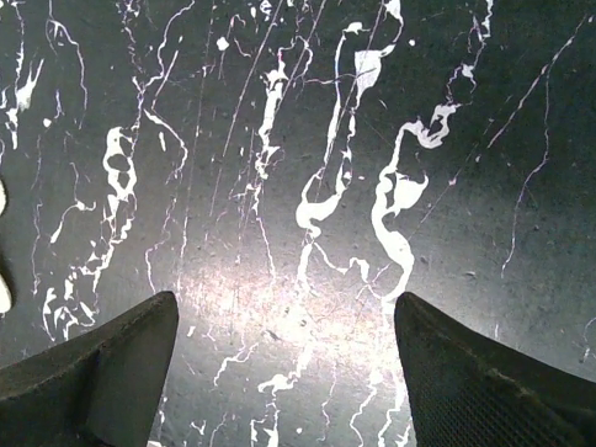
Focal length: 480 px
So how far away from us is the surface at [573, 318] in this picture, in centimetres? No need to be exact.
21 cm.

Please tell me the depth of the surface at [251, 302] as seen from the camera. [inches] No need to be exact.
11 in.

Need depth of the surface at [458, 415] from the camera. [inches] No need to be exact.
4 in.

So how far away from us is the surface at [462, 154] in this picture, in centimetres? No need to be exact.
22 cm.

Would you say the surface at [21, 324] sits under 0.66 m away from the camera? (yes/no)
Yes.

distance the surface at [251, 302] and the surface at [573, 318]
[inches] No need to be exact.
6 in.

